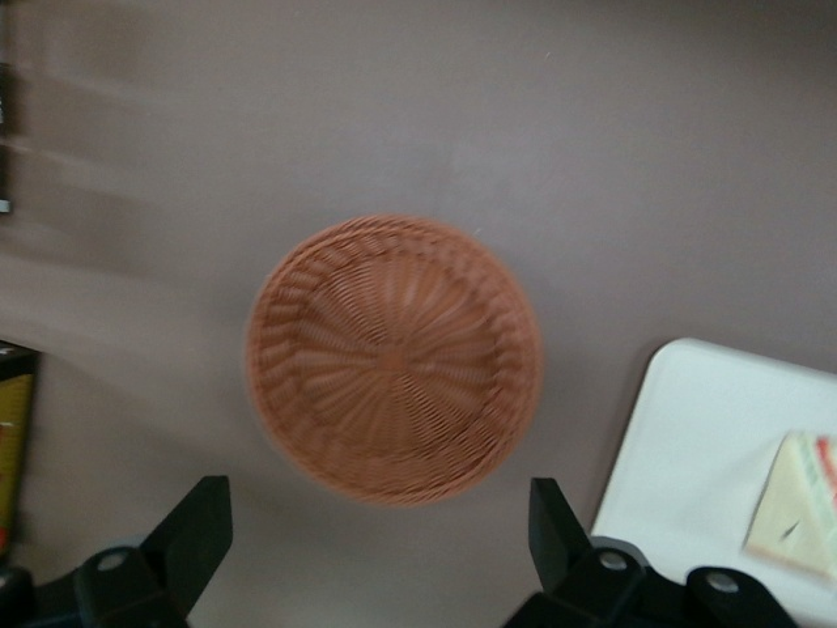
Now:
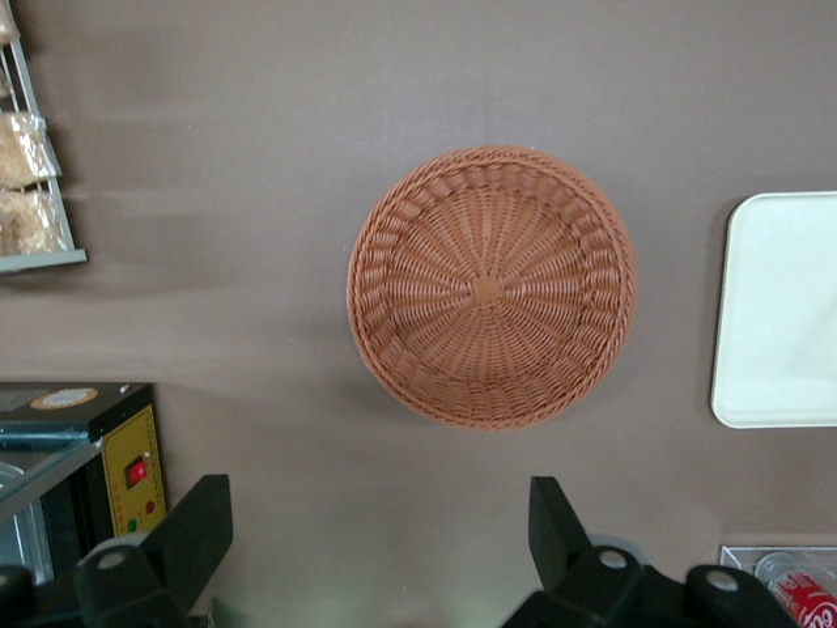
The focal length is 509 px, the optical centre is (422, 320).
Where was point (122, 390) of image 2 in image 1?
[3, 351]
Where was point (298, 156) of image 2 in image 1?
[247, 173]
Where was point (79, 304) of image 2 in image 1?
out of view
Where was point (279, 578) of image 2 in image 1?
hidden
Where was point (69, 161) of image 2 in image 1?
[19, 111]
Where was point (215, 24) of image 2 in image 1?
[200, 24]
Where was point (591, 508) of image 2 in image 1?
[447, 605]
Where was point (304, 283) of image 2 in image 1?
[218, 297]
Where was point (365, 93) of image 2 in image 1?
[327, 132]
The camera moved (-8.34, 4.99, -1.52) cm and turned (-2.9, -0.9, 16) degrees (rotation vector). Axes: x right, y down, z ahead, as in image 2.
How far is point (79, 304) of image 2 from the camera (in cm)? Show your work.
Same point in image 1: out of view, so can't triangulate
Depth by eye ≈ 58.5 cm
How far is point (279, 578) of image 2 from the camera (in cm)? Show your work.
Same point in image 1: hidden, so can't triangulate
Depth by eye ≈ 65.7 cm
